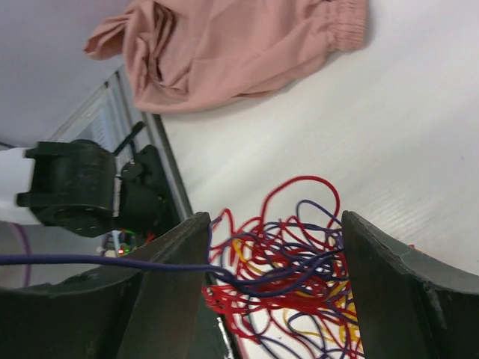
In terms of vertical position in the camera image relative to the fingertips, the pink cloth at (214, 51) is further up.
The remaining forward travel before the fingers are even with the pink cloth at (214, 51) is 30.3 centimeters.
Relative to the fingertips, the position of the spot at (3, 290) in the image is lower.
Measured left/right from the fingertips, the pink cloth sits 7.8 centimeters left.
